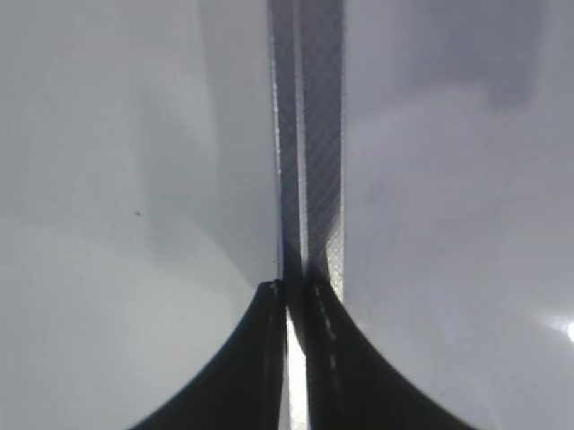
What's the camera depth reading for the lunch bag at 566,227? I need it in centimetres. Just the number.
no lunch bag visible
How far is point 383,296 from me, looking through this camera? I need it in centimetres. Just the number.
11.7
How far off is the grey frame strip at 310,133 from whoever took this picture? I need it in centimetres. Just the number.
10.0
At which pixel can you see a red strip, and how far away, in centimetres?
not visible
Tell me the distance from the viewpoint to point 169,296. I need it in centimetres. Just the number.
11.6
